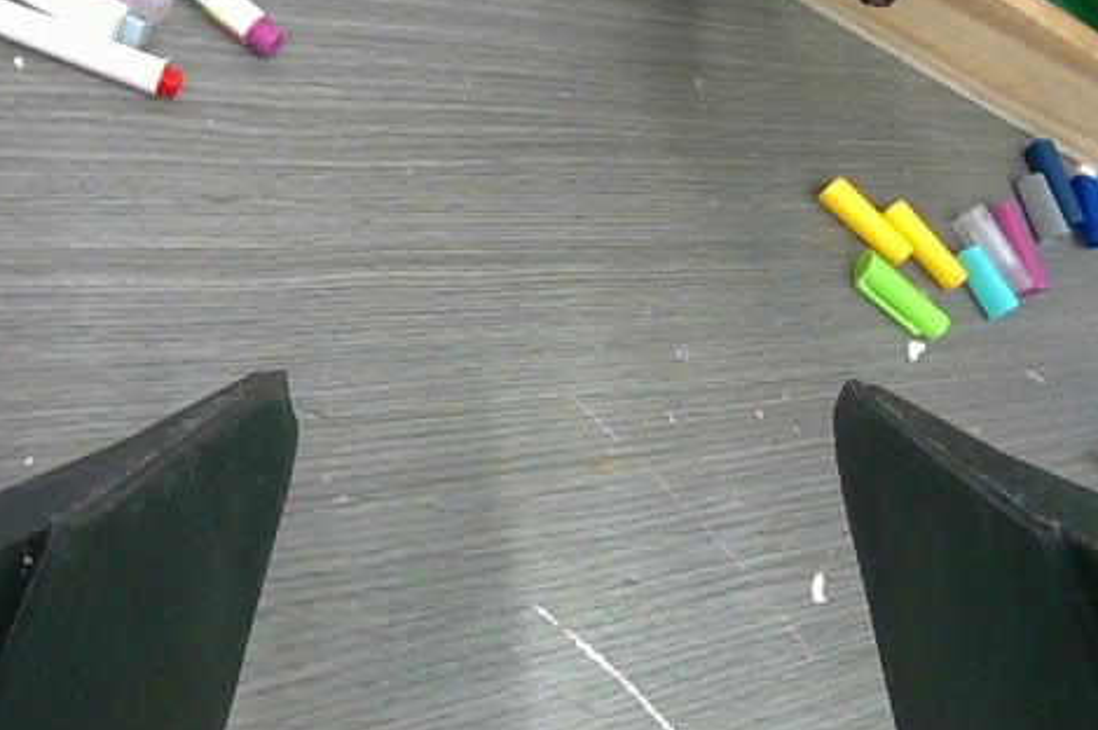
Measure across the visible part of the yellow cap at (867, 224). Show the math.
Actual size ≈ 4.1 cm
Edges: (828, 185), (902, 259)
Size in pixels = sqrt((902 - 828)^2 + (259 - 185)^2) = 105 px
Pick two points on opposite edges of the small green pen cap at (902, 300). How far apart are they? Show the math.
Actual size ≈ 4.2 cm
Edges: (857, 264), (942, 333)
Size in pixels = sqrt((942 - 857)^2 + (333 - 264)^2) = 109 px
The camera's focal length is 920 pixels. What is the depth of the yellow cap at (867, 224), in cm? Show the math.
Distance = focal length * actual size / size in pixels = 920 * 4.1 / 105 = 35.9 cm
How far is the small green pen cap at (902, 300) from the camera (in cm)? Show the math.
Distance = focal length * actual size / size in pixels = 920 * 4.2 / 109 = 35.4 cm
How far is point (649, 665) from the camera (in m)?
0.254
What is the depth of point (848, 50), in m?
0.399
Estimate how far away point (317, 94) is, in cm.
27.7
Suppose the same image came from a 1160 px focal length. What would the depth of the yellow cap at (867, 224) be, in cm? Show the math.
Distance = focal length * actual size / size in pixels = 1160 * 4.1 / 105 = 45.3 cm
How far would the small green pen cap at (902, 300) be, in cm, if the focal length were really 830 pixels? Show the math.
Distance = focal length * actual size / size in pixels = 830 * 4.2 / 109 = 32.0 cm
